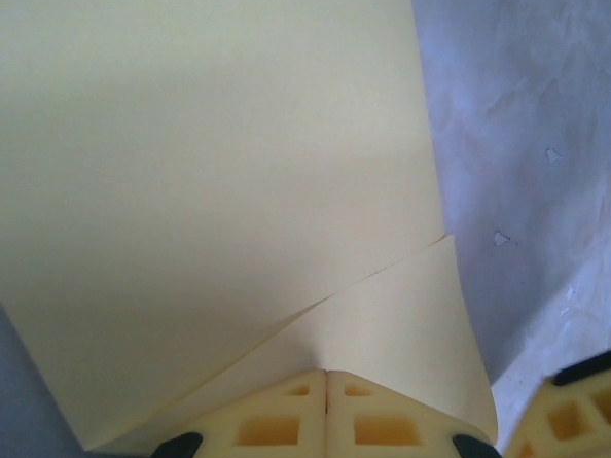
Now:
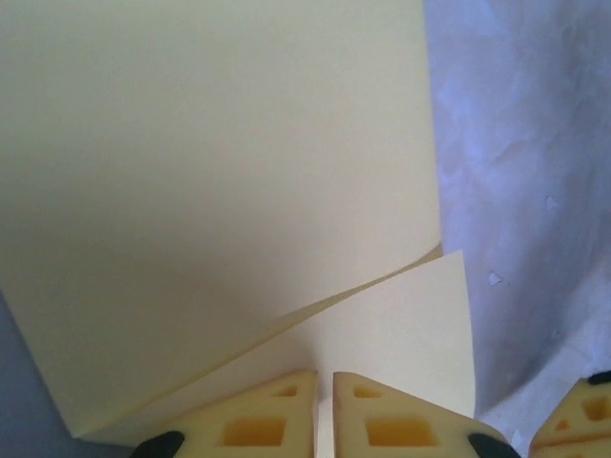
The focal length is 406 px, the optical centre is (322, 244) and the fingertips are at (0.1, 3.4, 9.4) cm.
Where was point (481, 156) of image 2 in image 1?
[472, 109]
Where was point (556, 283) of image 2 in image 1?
[566, 241]
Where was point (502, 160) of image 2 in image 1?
[495, 112]
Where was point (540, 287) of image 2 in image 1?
[549, 246]
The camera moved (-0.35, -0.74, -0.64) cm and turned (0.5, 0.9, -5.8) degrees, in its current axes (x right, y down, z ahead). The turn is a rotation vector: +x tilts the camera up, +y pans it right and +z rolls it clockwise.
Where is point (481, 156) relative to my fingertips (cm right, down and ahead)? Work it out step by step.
Match in image 1: (472, 109)
Lens distortion: small
Corrected for the turn = (472, 109) rotated by (-0.5, -0.9, 5.8) degrees = (477, 129)
Disparity in y = 129 - 156 = -27 px
Pixels from centre = 129 - 244 = -115 px
Depth = (focal length × move down - pixels from centre × move ahead) / disparity = (406 × (-0.74) - (-115) × (-0.64)) / (-27) = (-300.44 - 73.6) / (-27) = -374.04 / (-27) = 13.9 cm
Right of the camera = (x - centre x) × depth / focal length = (481 - 322) × 13.9 / 406 = 5.4 cm
Down from the camera = (y - centre y) × depth / focal length = (156 - 244) × 13.9 / 406 = -3.0 cm
Offset = (right, down, depth) - fingertips = (5.4, -3.0, 13.9) - (0.1, 3.4, 9.4) = (5.3, -6.4, 4.5) cm
Is that point where the fingertips would close? no
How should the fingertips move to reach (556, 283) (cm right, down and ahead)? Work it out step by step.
Match in image 1: (566, 241)
Lens distortion: small
Corrected for the turn = (566, 241) rotated by (-0.5, -0.9, 5.8) degrees = (556, 269)
Disparity in y = 269 - 283 = -14 px
Pixels from centre = 269 - 244 = 25 px
Depth = (focal length × move down - pixels from centre × move ahead) / disparity = (406 × (-0.74) - 25 × (-0.64)) / (-14) = (-300.44 - (-16)) / (-14) = -284.44 / (-14) = 20.3 cm
Right of the camera ≈ 11.9 cm
Down from the camera ≈ 2.0 cm
Offset = (right, down, depth) - fingertips = (11.9, 2.0, 20.3) - (0.1, 3.4, 9.4) = (11.8, -1.4, 10.9) cm
Is that point where the fingertips would close? no
